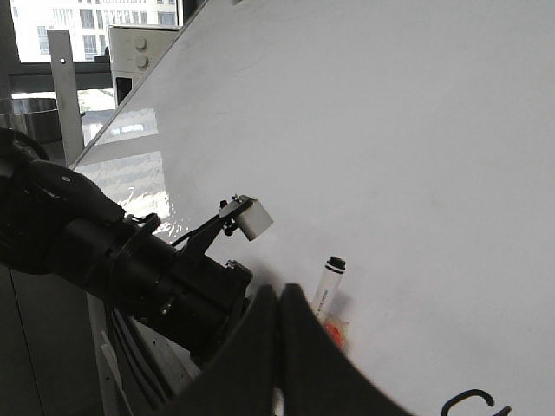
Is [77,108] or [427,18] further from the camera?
[77,108]

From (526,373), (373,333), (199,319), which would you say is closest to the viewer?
(526,373)

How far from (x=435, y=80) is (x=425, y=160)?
0.285 feet

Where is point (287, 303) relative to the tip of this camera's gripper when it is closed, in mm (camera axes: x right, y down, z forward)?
(1, -8, -20)

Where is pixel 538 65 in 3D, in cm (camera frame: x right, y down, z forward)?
(20.6, -10.7, 34.3)

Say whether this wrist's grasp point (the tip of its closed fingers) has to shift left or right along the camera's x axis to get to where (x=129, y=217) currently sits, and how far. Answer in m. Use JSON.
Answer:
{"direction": "left", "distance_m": 0.109}

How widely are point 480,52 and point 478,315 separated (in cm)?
23.5

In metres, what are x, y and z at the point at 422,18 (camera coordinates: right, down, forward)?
(0.148, -0.188, 0.447)

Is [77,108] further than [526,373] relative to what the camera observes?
Yes

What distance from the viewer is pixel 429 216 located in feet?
1.117

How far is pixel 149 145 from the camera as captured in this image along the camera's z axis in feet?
2.336

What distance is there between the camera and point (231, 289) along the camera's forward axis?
12.23 inches

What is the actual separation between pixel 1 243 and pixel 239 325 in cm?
24.3

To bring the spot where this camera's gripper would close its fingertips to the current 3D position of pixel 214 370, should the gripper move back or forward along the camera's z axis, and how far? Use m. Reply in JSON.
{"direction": "back", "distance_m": 0.044}

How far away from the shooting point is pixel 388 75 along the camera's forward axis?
1.449 feet

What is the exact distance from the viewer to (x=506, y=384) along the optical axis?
0.845 ft

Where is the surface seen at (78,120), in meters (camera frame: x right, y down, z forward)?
(-0.387, -0.149, 0.818)

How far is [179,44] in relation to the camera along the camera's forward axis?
2.728 feet

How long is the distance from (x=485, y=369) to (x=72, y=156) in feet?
2.641

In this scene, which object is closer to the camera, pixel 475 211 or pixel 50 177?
pixel 50 177

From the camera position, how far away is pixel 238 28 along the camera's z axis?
703mm

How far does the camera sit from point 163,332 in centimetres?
30.7

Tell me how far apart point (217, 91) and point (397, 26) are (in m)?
0.295

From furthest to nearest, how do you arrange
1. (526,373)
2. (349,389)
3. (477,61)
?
(477,61), (526,373), (349,389)

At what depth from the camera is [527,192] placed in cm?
30.5

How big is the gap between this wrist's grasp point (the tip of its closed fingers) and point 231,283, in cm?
20.1

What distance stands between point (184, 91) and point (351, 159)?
0.411 metres
